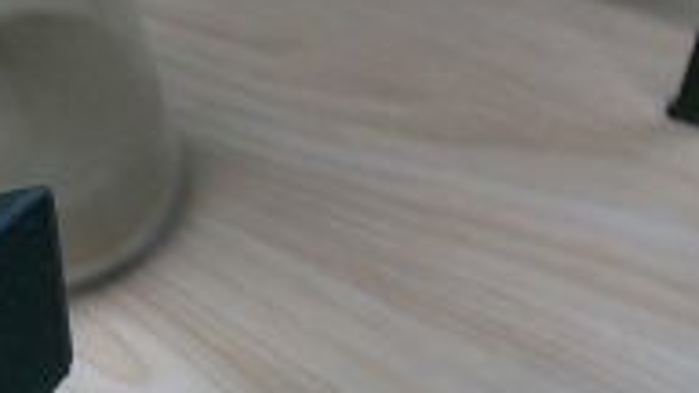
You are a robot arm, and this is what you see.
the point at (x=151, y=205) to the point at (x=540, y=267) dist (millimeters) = 81
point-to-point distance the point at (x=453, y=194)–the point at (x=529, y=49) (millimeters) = 68
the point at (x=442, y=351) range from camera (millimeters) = 150
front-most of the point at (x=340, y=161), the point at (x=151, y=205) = point at (x=151, y=205)
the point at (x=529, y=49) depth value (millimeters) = 226
